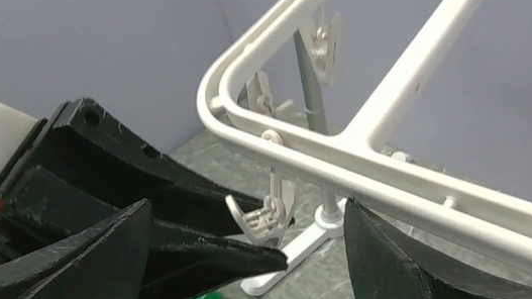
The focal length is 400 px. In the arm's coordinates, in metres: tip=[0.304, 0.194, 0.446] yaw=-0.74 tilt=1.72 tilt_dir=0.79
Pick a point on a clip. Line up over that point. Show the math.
Clip: at (261, 214)
Where the gripper would land: below the image
Error right in the image: about -0.002 m
Error up in the image: about 0.026 m
Image right, in the arm's axes = (cos(yaw), sin(yaw)) = (cos(-0.74), sin(-0.74)) = (0.738, -0.674)
Image up, in the arm's axes = (-sin(yaw), cos(yaw)) = (0.674, 0.738)
Move = error right * image right + error up * image up = -0.002 * (0.738, -0.674) + 0.026 * (0.674, 0.738) = (0.016, 0.021) m
Goal = tip + move = (0.304, 0.194) + (0.016, 0.021) = (0.320, 0.215) m
Distance to move = sqrt(0.016^2 + 0.021^2) = 0.026 m
Lined up to begin with (within 0.02 m)? 0.026 >= 0.02, so no
